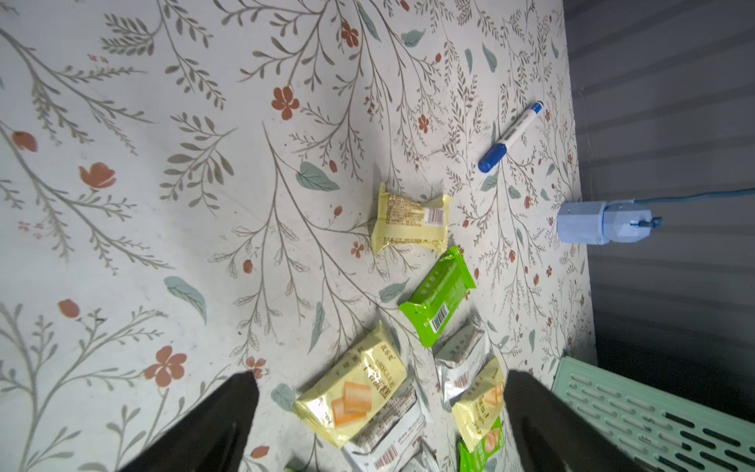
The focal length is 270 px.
<question>How far is the larger yellow packet at pixel (347, 397) from where the fingertips are? Answer in a sentence.</question>
<answer>The distance separating the larger yellow packet at pixel (347, 397) from the fingertips is 11.5 centimeters.</answer>
<question>What about the green packet at pixel (436, 299), within 9.6 centimeters of the jaw tips?</question>
<answer>No.</answer>
<question>From the wrist camera view, how far is the white packet at pixel (465, 353) from the fingertips? Answer in a sentence.</question>
<answer>The white packet at pixel (465, 353) sits 19.1 centimeters from the gripper's fingertips.</answer>
<question>What lateral correction lines the TCP up with the pale yellow packet at pixel (410, 222)? Answer in a sentence.</question>
<answer>The lateral shift required before the jaws line up with the pale yellow packet at pixel (410, 222) is 2.7 centimeters to the right.</answer>
<question>fingertips to the pale yellow packet at pixel (410, 222), forward component along the gripper's pointing direction only? Answer in a sentence.</question>
<answer>Looking down the gripper's axis, the fingertips are behind the pale yellow packet at pixel (410, 222) by 13.5 centimeters.</answer>
